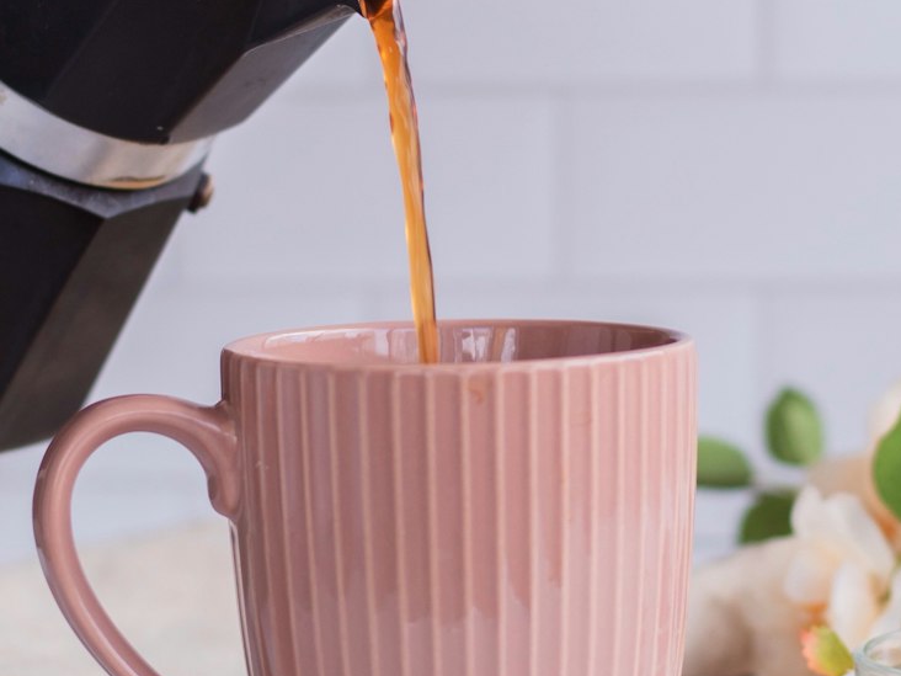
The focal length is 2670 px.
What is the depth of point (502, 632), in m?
0.483
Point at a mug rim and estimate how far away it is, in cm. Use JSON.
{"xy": [467, 368], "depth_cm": 47.8}
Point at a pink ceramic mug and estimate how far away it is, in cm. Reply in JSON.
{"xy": [431, 580], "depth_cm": 48.0}
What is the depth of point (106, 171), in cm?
55.4
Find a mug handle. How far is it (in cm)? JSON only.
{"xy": [86, 608], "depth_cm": 49.7}
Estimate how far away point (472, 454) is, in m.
0.478
